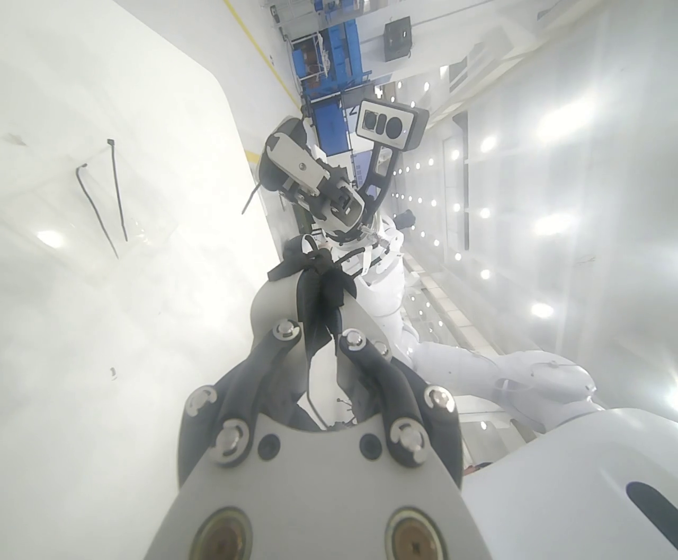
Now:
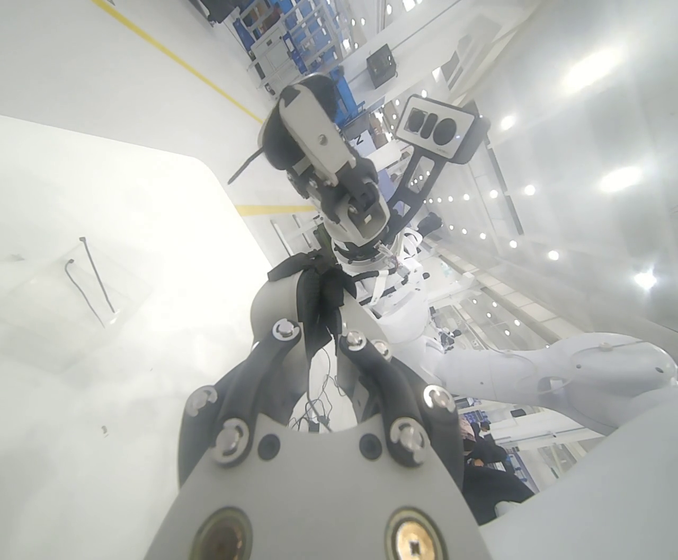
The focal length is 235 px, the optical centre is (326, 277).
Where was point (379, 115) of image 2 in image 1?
[378, 93]
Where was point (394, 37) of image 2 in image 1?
[418, 13]
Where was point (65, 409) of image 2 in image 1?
[76, 345]
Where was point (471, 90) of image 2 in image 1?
[467, 101]
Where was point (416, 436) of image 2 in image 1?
on the gripper
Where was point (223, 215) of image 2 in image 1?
[233, 153]
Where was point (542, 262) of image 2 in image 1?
[475, 278]
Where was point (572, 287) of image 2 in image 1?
[489, 303]
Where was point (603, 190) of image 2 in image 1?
[538, 229]
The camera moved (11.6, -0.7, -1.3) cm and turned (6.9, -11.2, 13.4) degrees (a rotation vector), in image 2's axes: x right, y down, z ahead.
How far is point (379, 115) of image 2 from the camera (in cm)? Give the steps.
In image 1: (378, 93)
Lens distortion: small
Corrected for the turn = (378, 93) rotated by (-6.9, 11.2, -13.4) degrees = (381, 116)
Parallax in x = 381 - 379 = 2 px, too small to triangulate
Depth by eye ~ 613.9 cm
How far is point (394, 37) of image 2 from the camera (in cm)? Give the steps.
In image 1: (418, 13)
Lens distortion: small
Corrected for the turn = (418, 13) rotated by (-6.9, 11.2, -13.4) degrees = (400, 37)
Parallax in x = 400 - 394 = 6 px, too small to triangulate
Depth by eye ~ 516.3 cm
